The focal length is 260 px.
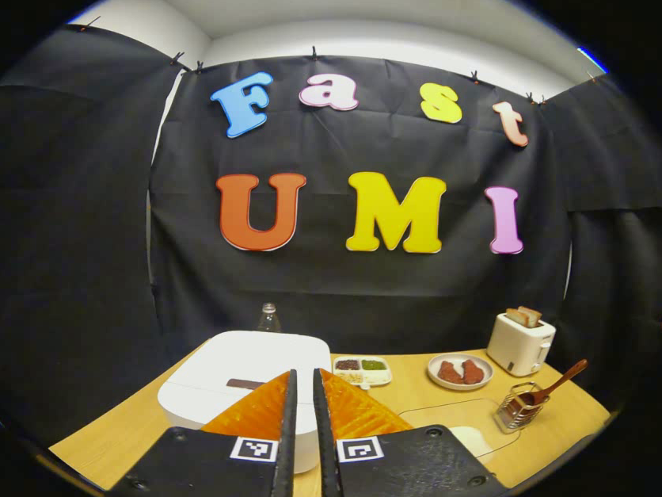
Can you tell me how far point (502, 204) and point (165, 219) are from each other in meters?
1.235

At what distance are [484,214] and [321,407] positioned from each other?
0.926 m

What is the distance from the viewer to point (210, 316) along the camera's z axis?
0.804 meters

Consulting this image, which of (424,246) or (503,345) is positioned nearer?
(503,345)

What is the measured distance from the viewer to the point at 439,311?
824 mm

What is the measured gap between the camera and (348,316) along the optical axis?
32.31 inches

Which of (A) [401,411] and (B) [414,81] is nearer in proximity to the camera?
(A) [401,411]

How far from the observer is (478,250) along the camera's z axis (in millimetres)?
799

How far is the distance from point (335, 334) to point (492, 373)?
53.0 cm

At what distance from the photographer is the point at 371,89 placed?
79.8cm

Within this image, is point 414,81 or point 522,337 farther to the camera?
point 414,81

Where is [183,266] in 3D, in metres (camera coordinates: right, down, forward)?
(-0.523, 0.067, 0.788)

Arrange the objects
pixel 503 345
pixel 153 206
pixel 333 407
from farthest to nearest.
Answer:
pixel 153 206 → pixel 503 345 → pixel 333 407

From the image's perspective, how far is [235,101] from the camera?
79.1 centimetres

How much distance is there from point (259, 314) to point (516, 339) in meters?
0.801

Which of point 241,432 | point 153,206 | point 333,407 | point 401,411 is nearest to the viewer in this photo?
point 241,432

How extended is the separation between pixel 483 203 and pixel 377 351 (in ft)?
2.372

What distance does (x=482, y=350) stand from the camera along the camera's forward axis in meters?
0.651

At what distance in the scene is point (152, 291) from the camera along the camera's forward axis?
774 mm

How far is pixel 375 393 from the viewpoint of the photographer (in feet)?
1.575

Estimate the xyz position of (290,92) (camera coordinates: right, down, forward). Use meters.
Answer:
(-0.143, -0.687, 0.794)

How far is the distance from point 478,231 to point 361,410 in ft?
2.914

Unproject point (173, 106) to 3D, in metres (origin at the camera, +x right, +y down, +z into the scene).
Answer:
(-0.648, -0.705, 0.760)
